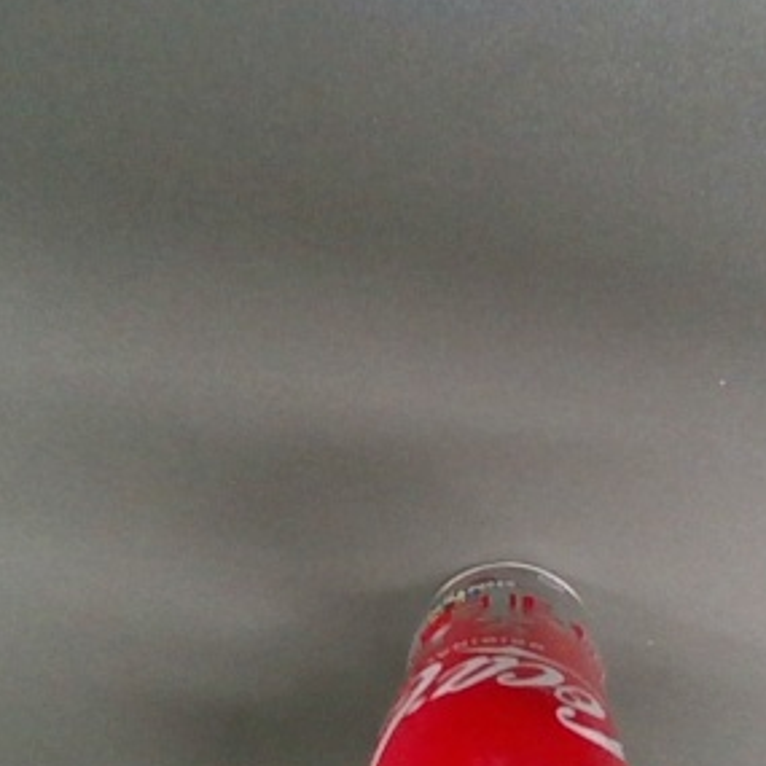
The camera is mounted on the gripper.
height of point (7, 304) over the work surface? About 0.000 m
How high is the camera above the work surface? About 0.285 m
